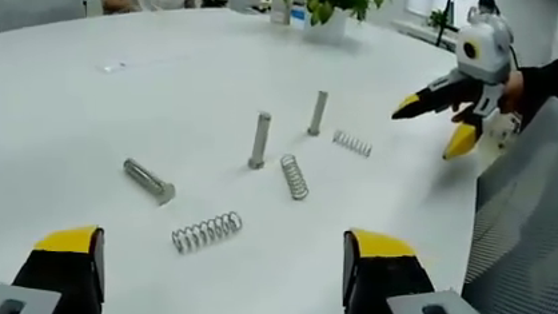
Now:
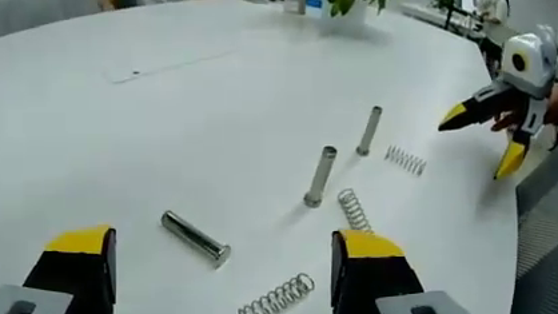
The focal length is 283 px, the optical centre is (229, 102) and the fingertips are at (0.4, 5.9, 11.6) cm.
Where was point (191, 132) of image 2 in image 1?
[161, 110]
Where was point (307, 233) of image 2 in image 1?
[247, 186]
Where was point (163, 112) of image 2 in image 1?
[140, 95]
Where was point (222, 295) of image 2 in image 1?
[163, 225]
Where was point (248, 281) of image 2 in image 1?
[187, 215]
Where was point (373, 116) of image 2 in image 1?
[319, 100]
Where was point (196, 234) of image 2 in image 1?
[148, 175]
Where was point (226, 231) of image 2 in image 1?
[175, 178]
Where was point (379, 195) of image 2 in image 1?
[324, 167]
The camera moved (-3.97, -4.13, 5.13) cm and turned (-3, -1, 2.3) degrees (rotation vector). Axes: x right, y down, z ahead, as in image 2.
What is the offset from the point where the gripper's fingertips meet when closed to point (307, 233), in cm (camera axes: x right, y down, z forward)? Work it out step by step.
Match in image 1: (247, 186)
Lens distortion: too large to triangulate
Depth by eye ≈ 20.3 cm
Right of the camera ≈ 6.3 cm
Down from the camera ≈ 10.5 cm
Offset = (right, down, depth) - fingertips = (6.3, 10.5, 20.3) - (0.4, 5.9, 11.6) = (5.9, 4.6, 8.7) cm
Between the fingers? no
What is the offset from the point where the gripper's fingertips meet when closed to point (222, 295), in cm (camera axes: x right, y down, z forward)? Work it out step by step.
Match in image 1: (163, 225)
Lens distortion: too large to triangulate
Depth by eye ≈ 15.4 cm
Right of the camera ≈ -0.5 cm
Down from the camera ≈ 12.7 cm
Offset = (right, down, depth) - fingertips = (-0.5, 12.7, 15.4) - (0.4, 5.9, 11.6) = (-0.9, 6.8, 3.8) cm
Between the fingers? no
